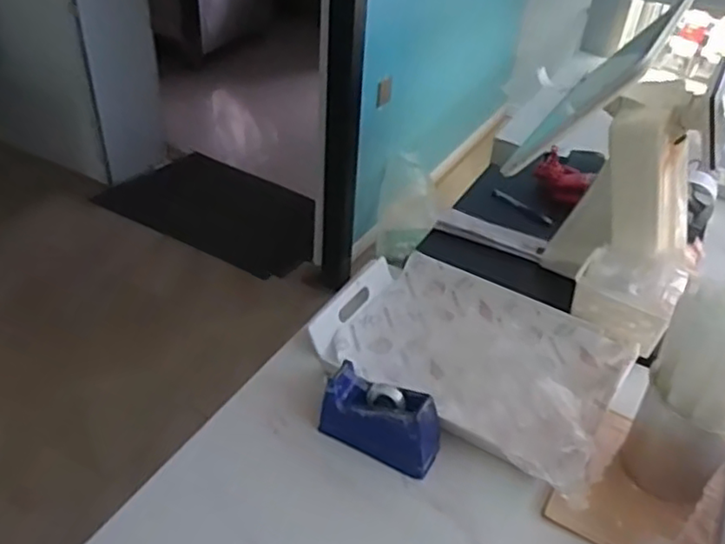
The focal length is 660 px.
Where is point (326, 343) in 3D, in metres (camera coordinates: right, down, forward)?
(-0.048, 0.097, 0.887)

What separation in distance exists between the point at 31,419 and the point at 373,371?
64.39 inches

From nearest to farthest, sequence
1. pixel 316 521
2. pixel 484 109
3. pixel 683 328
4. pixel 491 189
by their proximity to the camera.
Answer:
pixel 683 328 < pixel 316 521 < pixel 491 189 < pixel 484 109

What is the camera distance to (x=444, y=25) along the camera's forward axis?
2.26 metres

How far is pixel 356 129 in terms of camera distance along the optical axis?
6.703 ft

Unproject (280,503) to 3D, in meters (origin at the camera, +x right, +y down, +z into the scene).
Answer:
(-0.089, 0.251, 0.712)

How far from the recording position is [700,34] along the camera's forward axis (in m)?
2.08

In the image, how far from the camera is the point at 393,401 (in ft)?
2.39

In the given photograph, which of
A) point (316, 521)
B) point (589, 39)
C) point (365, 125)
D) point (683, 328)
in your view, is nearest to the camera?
point (683, 328)

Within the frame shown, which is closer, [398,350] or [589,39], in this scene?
[398,350]

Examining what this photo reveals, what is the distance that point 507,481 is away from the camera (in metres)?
0.74

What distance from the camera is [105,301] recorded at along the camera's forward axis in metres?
2.23

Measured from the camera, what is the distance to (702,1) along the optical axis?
1711 millimetres

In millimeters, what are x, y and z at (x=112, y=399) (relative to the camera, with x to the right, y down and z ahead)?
(-816, 418, 2194)

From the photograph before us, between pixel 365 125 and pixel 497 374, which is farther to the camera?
pixel 365 125

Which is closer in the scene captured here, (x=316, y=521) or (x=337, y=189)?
(x=316, y=521)

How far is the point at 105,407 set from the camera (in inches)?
85.78

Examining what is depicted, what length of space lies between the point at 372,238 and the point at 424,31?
753 mm

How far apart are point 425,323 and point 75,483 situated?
5.433ft

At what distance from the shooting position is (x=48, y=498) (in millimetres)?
2074

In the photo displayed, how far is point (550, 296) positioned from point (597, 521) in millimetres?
340

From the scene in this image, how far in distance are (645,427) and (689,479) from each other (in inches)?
2.98

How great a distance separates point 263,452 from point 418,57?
5.727ft
